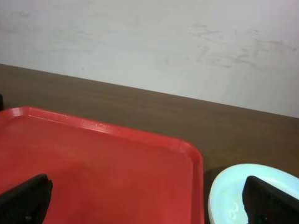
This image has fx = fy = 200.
From the camera's viewpoint, is the surface at x=47, y=105 closer in than the pale wall located at x=148, y=43?
yes
Camera-to-surface at x=269, y=123 range? Answer in a sentence.
That's 53.6 centimetres.
How far from the surface at x=260, y=14 is the pale wall located at x=148, y=43? Tell me briefly.
approx 29.4 centimetres
What's the depth to the surface at x=40, y=35? Tell me briefly.
Estimated at 63.0 centimetres.
